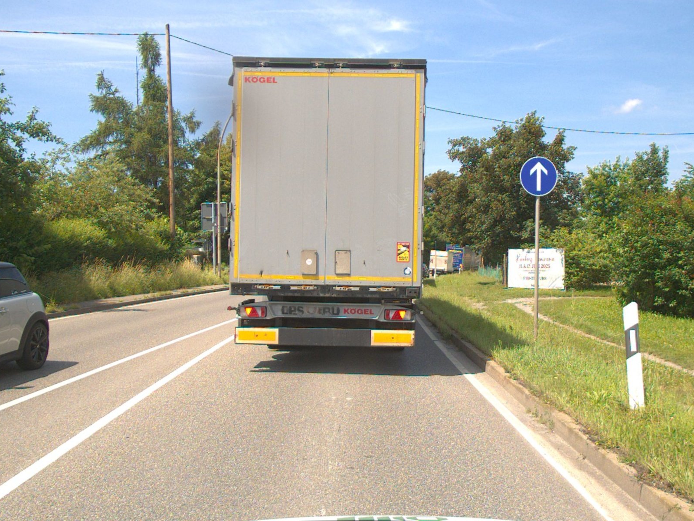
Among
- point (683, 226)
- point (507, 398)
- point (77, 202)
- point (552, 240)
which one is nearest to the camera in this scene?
point (507, 398)

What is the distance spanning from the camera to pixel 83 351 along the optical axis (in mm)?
11229

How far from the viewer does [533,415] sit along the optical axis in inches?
274

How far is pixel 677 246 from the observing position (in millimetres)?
18752

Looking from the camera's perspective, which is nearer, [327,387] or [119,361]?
[327,387]

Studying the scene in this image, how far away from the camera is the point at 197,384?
8714mm

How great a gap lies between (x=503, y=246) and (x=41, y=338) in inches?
1267

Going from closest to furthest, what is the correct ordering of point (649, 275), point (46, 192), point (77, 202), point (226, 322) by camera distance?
point (226, 322) < point (649, 275) < point (46, 192) < point (77, 202)

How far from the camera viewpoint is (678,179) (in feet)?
60.9

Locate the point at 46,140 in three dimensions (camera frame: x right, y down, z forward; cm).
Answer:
(-786, -299, 1839)

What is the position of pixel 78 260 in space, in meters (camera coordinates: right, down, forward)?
(-8.98, -0.01, 23.52)

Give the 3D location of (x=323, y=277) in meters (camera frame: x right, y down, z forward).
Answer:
(-0.30, 0.20, 9.12)

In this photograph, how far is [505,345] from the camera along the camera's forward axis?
1064 centimetres

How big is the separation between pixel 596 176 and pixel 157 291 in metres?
52.5

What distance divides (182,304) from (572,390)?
16979 millimetres

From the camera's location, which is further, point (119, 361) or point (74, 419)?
point (119, 361)

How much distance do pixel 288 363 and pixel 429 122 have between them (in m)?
3.73

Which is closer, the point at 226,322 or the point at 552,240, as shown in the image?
the point at 226,322

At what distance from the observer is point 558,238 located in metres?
30.8

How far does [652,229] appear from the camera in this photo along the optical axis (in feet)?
61.3

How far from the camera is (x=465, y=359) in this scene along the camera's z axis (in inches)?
435

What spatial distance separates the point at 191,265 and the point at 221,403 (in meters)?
25.8

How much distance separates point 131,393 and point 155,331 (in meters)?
6.61
